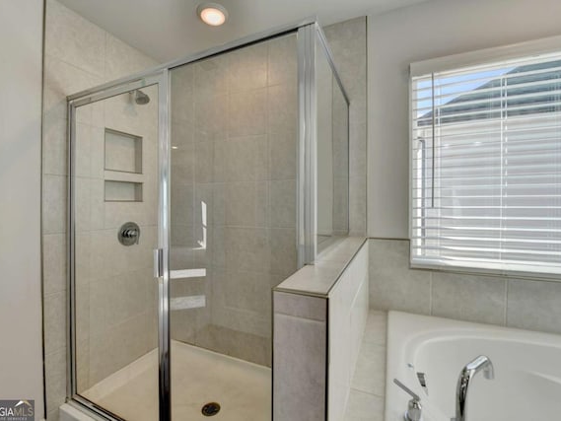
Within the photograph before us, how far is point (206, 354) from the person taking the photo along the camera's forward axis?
5.20 feet

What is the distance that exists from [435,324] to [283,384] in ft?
3.25

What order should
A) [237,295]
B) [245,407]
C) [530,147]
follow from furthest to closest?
[237,295] > [245,407] > [530,147]

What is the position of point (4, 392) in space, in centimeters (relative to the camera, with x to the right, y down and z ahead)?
(-123, 82, 116)

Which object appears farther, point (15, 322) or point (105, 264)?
point (105, 264)

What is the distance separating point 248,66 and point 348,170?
0.80 m

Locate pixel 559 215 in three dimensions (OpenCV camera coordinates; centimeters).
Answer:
(123, 2, 108)

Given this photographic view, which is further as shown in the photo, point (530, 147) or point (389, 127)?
point (389, 127)

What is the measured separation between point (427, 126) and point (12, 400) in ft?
7.86

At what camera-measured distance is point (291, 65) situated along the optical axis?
42.8 inches

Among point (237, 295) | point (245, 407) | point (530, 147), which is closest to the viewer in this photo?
point (530, 147)

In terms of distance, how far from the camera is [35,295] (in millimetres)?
1283

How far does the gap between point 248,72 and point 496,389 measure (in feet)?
6.31

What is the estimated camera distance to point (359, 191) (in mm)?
1497

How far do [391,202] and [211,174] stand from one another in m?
1.11

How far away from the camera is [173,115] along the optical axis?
1327 mm

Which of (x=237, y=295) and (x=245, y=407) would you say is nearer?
(x=245, y=407)

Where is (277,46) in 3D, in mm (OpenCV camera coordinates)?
(-11, -692, 1065)

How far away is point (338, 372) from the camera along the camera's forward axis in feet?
2.15

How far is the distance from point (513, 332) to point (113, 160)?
2.23 meters

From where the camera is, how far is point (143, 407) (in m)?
1.31

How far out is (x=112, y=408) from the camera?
129 cm

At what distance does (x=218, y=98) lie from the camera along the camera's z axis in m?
1.56
